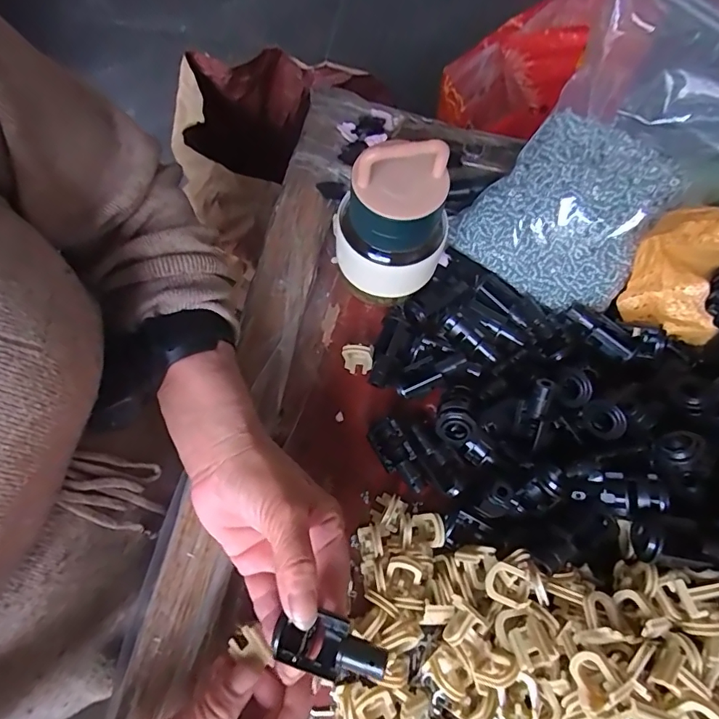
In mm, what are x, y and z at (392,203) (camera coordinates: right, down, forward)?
(20, -95, 289)

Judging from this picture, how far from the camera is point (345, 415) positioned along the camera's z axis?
348 millimetres

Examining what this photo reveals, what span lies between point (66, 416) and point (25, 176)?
0.386 feet

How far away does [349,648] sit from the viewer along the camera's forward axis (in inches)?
8.64

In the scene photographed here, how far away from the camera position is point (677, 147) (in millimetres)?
310

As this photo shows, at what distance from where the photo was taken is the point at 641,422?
29.4cm

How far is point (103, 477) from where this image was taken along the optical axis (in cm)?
28.1

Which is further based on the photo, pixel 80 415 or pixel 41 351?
pixel 80 415

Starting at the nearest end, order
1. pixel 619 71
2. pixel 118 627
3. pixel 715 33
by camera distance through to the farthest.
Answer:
pixel 715 33 → pixel 619 71 → pixel 118 627

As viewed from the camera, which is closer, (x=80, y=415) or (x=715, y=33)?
(x=80, y=415)

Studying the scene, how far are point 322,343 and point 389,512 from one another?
0.136 meters

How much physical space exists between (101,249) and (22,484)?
0.158 metres

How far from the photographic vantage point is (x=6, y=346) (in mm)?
188

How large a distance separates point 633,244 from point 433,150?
15.0cm

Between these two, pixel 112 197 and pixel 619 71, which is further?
pixel 619 71

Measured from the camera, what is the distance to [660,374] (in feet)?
1.067

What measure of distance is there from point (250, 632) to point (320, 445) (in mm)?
129

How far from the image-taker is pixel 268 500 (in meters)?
0.238

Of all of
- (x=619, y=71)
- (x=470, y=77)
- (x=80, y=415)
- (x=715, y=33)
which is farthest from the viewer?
(x=470, y=77)

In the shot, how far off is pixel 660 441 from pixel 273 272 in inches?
11.48

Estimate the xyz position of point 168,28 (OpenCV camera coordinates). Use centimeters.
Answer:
(-67.9, -117.3, 167.8)

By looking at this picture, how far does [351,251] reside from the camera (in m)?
0.326

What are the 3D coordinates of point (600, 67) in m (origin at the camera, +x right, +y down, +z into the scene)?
(0.150, -0.182, 0.294)
